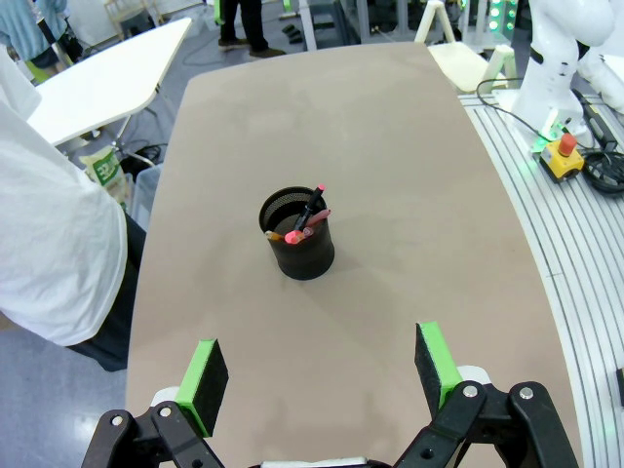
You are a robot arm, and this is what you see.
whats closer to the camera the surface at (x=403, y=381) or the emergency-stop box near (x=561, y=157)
the surface at (x=403, y=381)

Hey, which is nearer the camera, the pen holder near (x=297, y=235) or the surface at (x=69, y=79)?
the pen holder near (x=297, y=235)

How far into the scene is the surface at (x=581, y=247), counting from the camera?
575 millimetres

